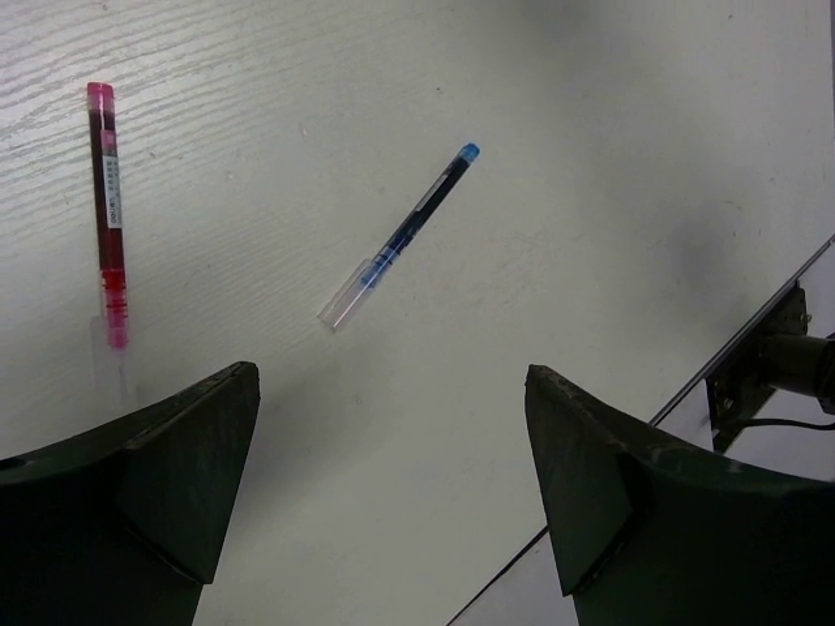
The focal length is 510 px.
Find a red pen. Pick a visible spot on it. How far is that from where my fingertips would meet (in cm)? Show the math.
Where the fingertips would meet: at (389, 375), depth ≈ 14.9 cm
Red pen: at (99, 94), depth ≈ 20.9 cm
Ahead = object depth - fingertip depth = 20.9 - 14.9 = 6.0 cm
Right of the fingertips ≈ -12.2 cm
Down from the fingertips ≈ -10.9 cm
Straight-line distance = √(ahead² + right² + down²) = √(6.0² + (-12.2)² + (-10.9)²) = 17.4 cm
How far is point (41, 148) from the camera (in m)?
0.206
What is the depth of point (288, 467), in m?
0.288
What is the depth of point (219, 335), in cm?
25.6
